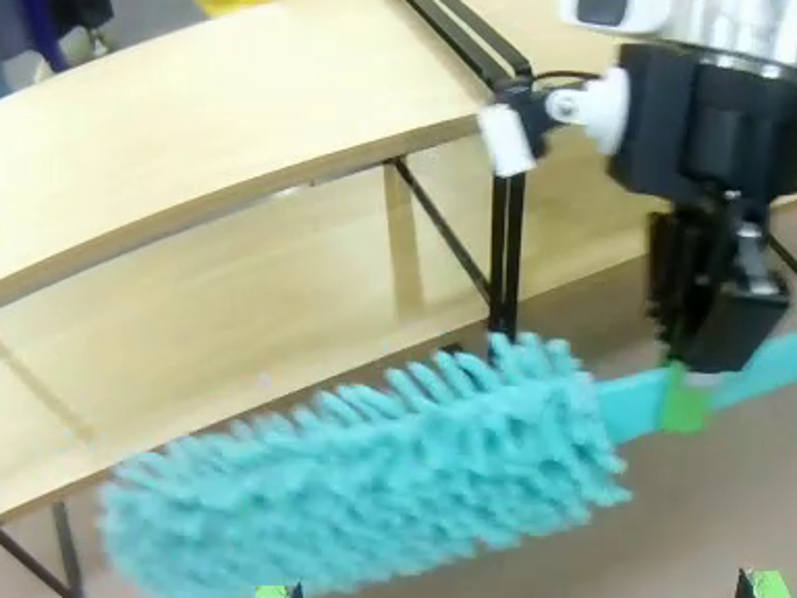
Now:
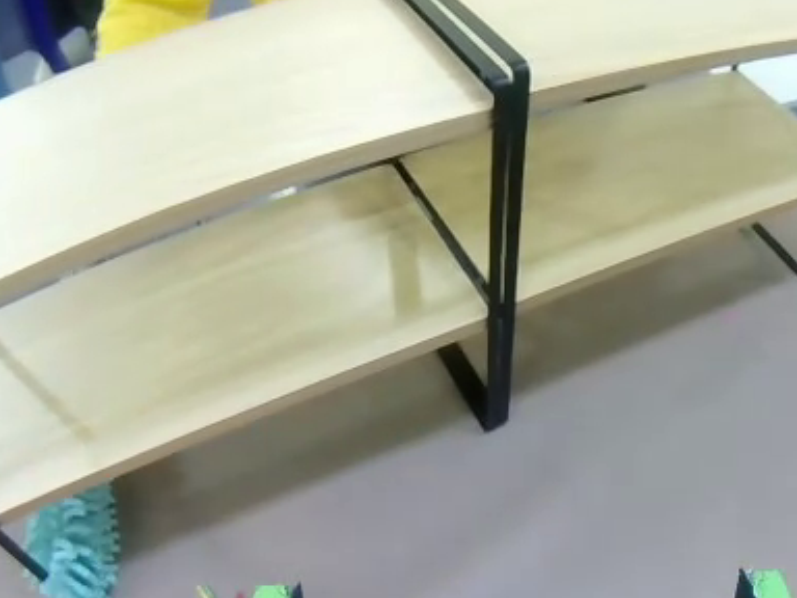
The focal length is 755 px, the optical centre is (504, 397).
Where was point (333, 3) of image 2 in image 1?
[334, 2]
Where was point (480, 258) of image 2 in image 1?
[482, 257]
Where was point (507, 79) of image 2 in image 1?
[509, 79]
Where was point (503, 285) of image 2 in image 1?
[504, 284]
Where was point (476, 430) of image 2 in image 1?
hidden
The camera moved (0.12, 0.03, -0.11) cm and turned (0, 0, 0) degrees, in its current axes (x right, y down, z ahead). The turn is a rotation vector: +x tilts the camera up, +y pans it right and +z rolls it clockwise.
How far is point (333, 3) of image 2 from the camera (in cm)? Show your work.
Same point in image 1: (334, 2)
Lens distortion: too large to triangulate
Depth by eye ≈ 45.7 cm
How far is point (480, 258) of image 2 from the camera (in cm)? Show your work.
Same point in image 1: (482, 257)
Lens distortion: small
Corrected for the turn = (482, 257) rotated by (0, 0, 0) degrees = (482, 257)
Shift in x = 482 - 480 = 2 px, too small to triangulate
Depth by eye ≈ 57.1 cm
